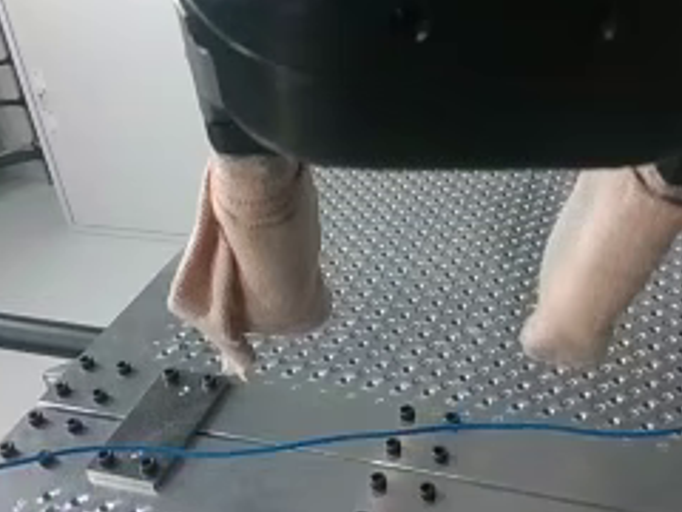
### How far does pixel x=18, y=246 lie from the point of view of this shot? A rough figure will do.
215cm.

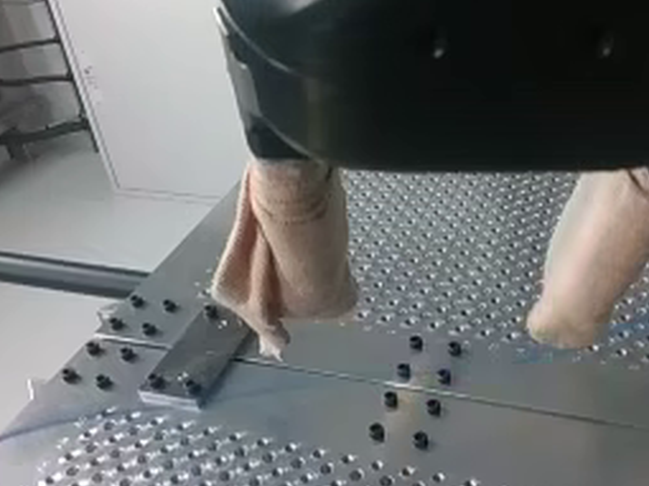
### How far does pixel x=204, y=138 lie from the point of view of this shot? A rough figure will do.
199cm.

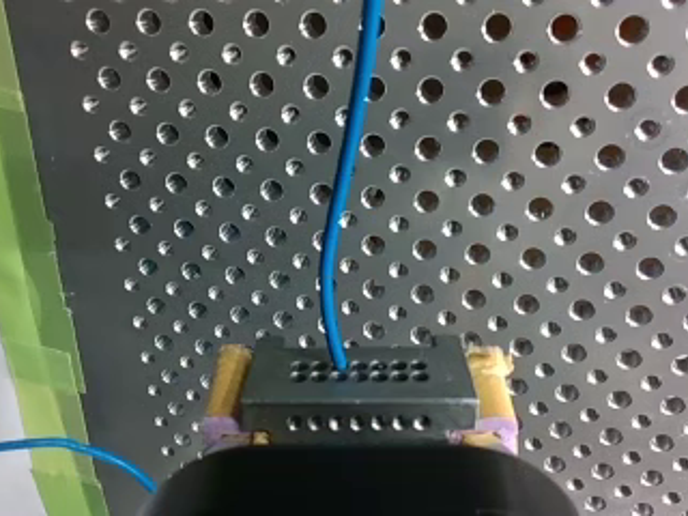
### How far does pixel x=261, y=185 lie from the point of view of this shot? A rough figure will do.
25cm.

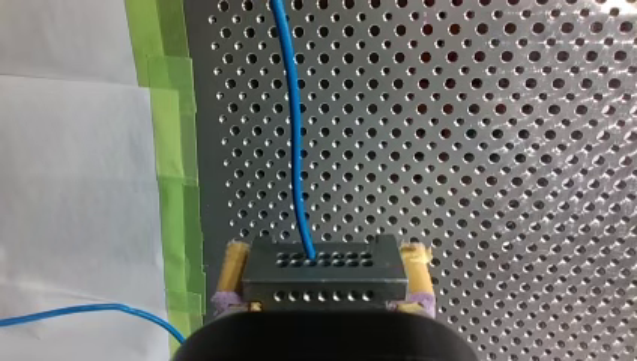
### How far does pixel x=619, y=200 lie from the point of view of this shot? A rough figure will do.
37cm.

